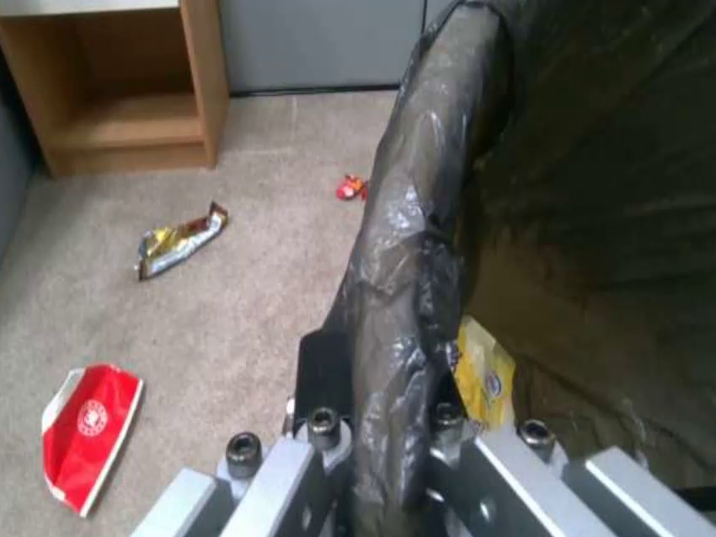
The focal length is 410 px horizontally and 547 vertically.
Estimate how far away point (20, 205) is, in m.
0.876
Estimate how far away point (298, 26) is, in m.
1.114
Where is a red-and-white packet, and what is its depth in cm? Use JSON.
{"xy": [87, 420], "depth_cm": 54.2}
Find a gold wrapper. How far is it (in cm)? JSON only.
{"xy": [165, 247], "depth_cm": 76.1}
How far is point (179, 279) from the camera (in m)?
0.760
